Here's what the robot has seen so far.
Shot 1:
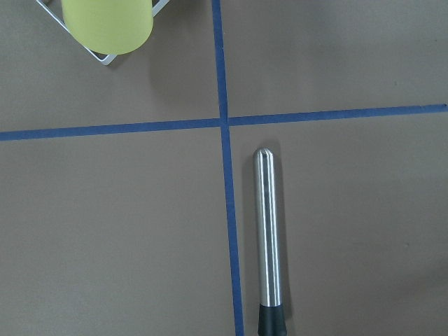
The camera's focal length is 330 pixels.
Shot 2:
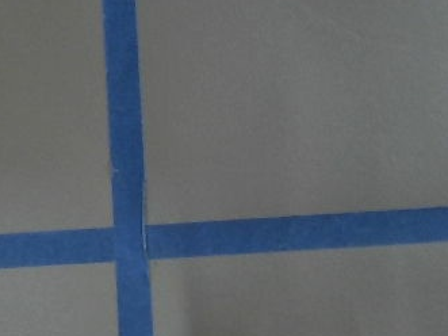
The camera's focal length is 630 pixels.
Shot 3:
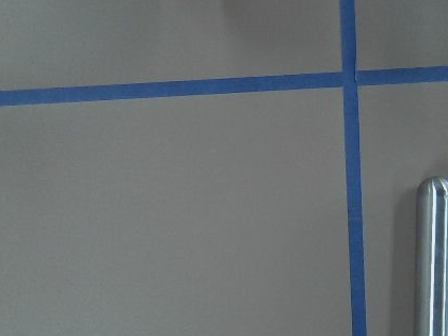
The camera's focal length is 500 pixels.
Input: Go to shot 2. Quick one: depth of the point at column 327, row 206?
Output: 180 millimeters
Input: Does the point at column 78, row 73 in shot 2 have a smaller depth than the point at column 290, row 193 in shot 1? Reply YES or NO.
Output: YES
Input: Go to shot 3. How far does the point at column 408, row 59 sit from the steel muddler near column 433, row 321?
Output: 176 millimeters
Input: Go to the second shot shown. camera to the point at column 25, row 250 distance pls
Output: 180 millimeters
